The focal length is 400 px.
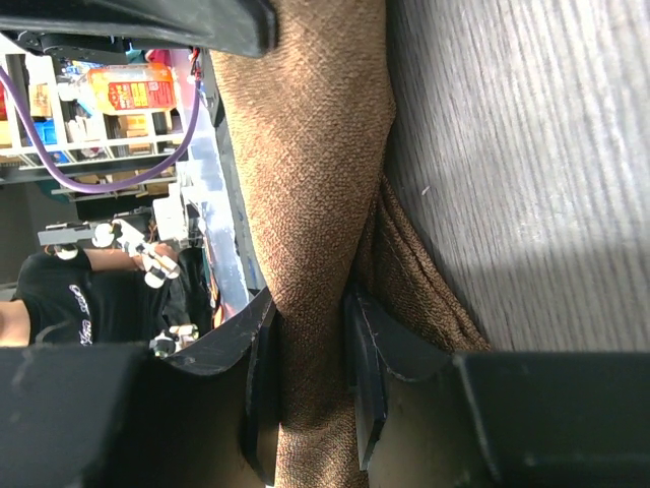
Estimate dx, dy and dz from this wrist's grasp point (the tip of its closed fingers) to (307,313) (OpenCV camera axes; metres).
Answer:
(-0.003, 0.001, -0.040)

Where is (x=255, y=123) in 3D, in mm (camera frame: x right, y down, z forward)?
(-19, -31, 104)

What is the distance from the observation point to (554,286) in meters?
0.07

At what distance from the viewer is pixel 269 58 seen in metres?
0.10

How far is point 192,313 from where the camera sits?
1013 millimetres

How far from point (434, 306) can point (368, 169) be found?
0.129 ft

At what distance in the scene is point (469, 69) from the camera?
8.3cm

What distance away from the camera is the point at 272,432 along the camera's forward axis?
0.336 feet

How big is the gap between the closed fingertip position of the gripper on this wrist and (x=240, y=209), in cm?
23.3

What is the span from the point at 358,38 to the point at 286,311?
7.1cm

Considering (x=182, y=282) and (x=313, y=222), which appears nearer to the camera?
(x=313, y=222)

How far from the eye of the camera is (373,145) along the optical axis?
0.10 meters

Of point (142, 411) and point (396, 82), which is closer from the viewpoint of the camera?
point (142, 411)

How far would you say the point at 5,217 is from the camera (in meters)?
3.28

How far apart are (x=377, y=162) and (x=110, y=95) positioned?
782 mm

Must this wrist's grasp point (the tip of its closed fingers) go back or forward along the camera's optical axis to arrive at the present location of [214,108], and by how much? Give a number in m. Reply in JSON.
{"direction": "forward", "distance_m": 0.208}

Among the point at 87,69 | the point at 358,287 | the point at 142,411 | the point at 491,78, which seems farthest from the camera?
the point at 87,69

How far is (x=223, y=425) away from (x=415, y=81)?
0.289 feet

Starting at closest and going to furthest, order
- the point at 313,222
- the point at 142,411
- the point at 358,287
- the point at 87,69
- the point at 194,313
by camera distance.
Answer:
the point at 142,411, the point at 313,222, the point at 358,287, the point at 87,69, the point at 194,313

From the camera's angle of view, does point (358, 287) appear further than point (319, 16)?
Yes

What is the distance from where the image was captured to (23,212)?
3393 millimetres

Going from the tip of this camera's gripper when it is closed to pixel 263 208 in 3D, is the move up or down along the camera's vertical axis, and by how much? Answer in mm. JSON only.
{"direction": "up", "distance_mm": 27}

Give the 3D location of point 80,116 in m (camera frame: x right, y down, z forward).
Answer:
(-2.038, -1.053, 3.263)

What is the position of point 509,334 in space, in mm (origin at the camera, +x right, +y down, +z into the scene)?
(40, 20, 86)

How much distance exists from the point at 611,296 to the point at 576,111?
0.099 ft

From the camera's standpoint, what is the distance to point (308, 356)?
0.11 meters

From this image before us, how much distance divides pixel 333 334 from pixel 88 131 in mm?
3867
